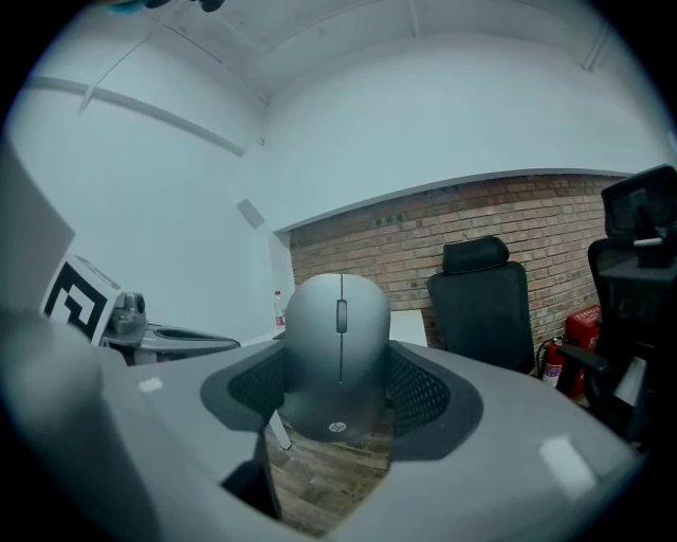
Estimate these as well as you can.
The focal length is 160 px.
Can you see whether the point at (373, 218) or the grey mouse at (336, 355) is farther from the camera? The point at (373, 218)
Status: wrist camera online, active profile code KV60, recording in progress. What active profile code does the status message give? The active profile code is KV60.
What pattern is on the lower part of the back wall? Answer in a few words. Brown brick pattern
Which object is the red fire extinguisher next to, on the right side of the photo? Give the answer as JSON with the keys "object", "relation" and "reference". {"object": "red fire extinguisher", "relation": "next to", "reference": "black office chair"}
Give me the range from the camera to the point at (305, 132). About 102.7 cm
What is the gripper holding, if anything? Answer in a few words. A grey computer mouse
